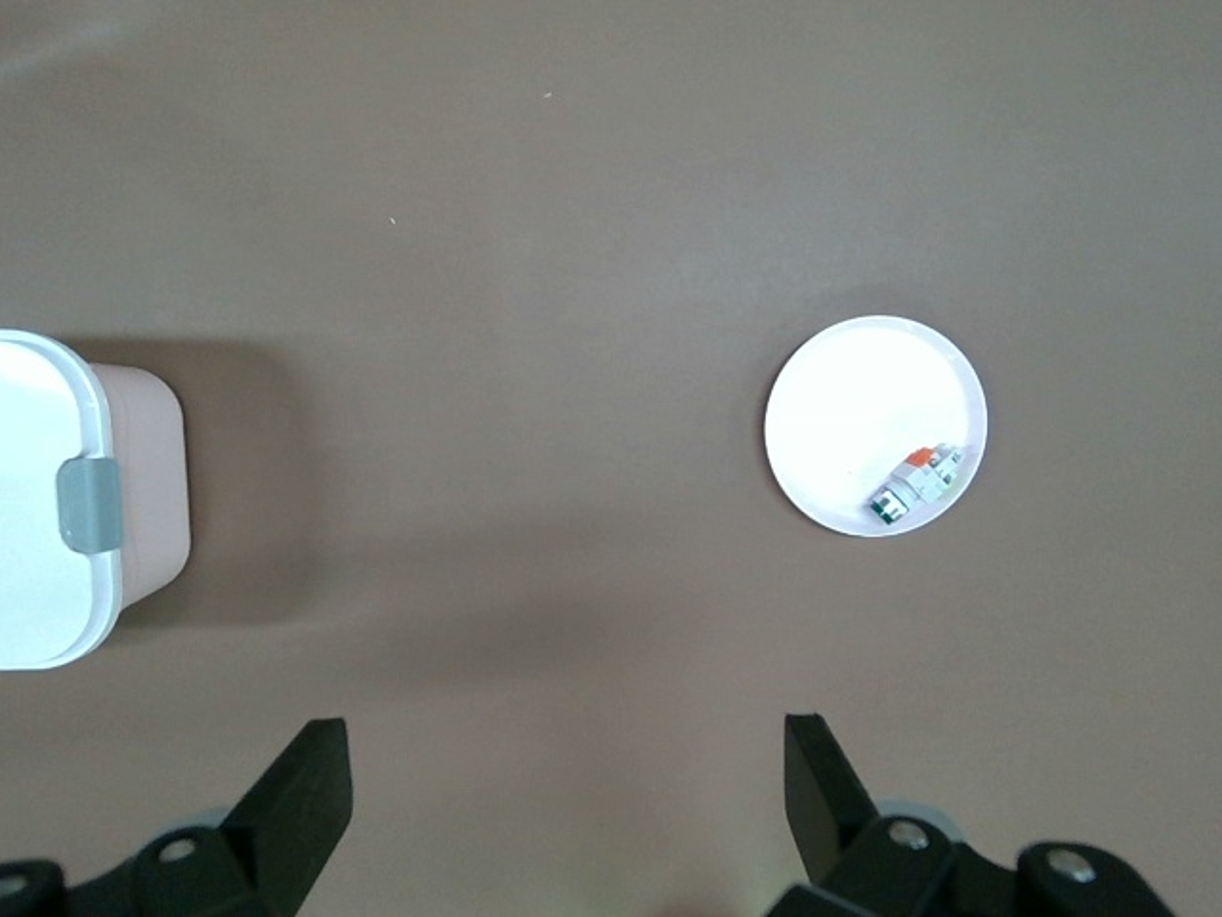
<question>I'm trying to tell which is farther from the camera, the white box or the white plate.</question>
<answer>white plate</answer>
<question>Could you tell me the width of the white plate in inches?</question>
<answer>7.4</answer>
